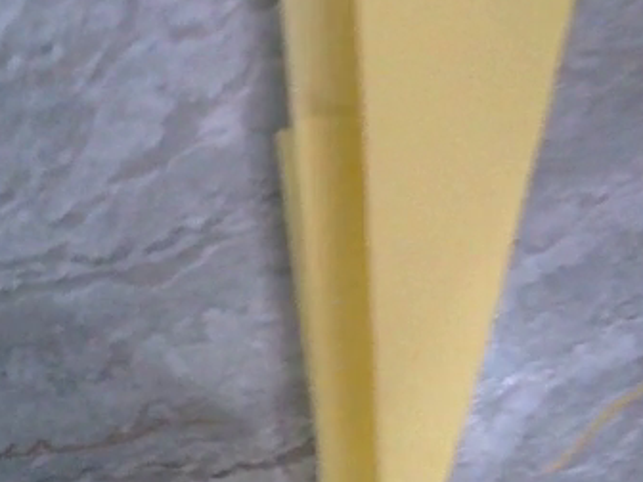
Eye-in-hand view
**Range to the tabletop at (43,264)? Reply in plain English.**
It's roughly 3.4 inches from the lens.

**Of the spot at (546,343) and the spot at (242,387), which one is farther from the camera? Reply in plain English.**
The spot at (546,343), it's more distant.

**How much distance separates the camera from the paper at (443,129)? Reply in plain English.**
About 4.1 inches.

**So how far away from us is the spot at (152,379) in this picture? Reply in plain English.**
It's roughly 3.6 inches from the lens.

